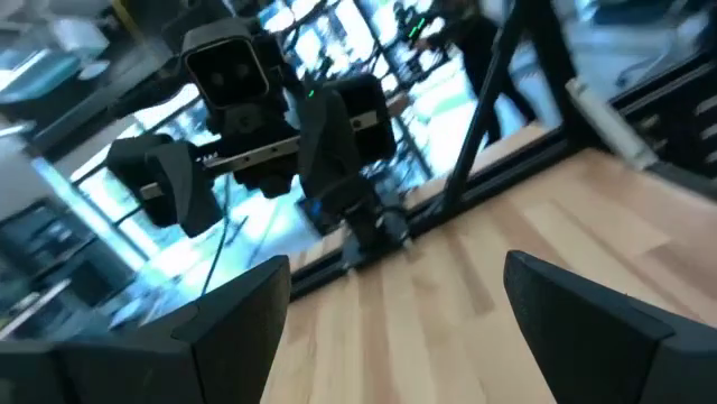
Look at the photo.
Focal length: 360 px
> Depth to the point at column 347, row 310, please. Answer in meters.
About 0.54 m.
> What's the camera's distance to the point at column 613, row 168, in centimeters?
About 48 cm.
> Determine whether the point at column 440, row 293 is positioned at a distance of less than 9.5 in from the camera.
Nope.
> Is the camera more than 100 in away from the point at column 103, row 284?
Yep.
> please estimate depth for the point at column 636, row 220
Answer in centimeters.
About 39 cm.
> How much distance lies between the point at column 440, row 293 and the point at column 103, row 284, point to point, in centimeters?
About 455 cm.
